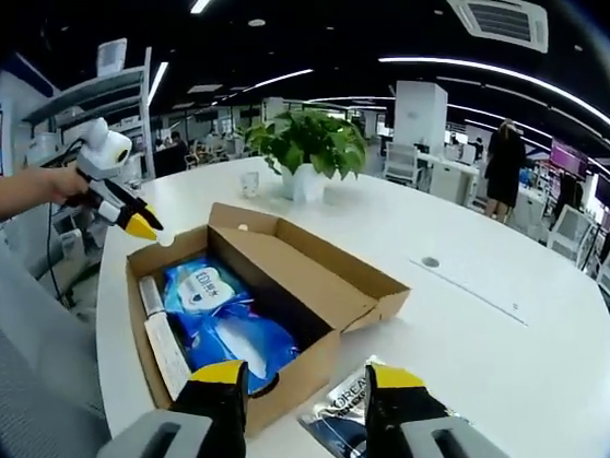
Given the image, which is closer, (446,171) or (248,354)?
(248,354)

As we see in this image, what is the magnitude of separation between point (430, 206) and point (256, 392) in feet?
2.82

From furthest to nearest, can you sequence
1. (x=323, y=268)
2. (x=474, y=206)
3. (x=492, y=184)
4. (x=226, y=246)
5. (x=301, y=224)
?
(x=474, y=206) → (x=492, y=184) → (x=301, y=224) → (x=323, y=268) → (x=226, y=246)

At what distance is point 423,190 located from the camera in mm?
3056

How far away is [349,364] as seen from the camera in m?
0.23

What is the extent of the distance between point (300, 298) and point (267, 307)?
0.06 metres

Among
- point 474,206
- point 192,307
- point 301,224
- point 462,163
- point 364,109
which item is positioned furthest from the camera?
point 364,109

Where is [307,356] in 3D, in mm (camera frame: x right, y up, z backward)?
(2, -96, -155)

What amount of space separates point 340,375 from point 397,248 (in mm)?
335

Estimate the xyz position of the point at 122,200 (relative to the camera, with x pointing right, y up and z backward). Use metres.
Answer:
(-0.278, 0.054, -0.273)

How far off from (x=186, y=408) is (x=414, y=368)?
0.26m

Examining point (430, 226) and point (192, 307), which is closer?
point (192, 307)

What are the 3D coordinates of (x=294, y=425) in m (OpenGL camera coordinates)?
(-0.010, -0.189, -0.163)

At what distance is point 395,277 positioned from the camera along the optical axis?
1.273ft

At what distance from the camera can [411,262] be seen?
0.43 metres

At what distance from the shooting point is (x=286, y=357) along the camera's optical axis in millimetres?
185

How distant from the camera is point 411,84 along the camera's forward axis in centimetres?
431.5

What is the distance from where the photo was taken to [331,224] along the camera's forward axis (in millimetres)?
590

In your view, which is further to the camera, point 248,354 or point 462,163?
point 462,163

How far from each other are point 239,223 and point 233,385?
0.36 meters

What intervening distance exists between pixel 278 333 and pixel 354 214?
1.653 feet

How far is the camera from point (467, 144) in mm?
4170

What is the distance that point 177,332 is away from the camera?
9.30 inches
